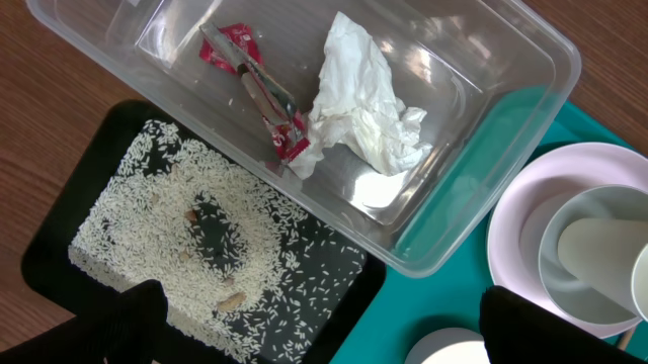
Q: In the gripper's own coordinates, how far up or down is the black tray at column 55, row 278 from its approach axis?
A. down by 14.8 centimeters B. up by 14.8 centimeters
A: A. down by 14.8 centimeters
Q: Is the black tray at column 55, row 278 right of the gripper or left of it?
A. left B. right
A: A. left
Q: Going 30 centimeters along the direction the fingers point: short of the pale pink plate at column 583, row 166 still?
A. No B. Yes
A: A. No
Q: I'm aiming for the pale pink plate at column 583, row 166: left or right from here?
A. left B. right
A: B. right
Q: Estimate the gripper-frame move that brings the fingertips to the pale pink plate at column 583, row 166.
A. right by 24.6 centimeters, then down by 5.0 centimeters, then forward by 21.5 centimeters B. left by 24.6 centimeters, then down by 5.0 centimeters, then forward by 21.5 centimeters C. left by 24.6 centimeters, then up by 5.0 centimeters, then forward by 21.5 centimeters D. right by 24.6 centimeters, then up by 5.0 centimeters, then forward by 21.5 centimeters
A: A. right by 24.6 centimeters, then down by 5.0 centimeters, then forward by 21.5 centimeters
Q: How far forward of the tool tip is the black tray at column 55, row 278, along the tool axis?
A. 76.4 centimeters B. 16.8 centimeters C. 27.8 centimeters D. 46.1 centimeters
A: B. 16.8 centimeters
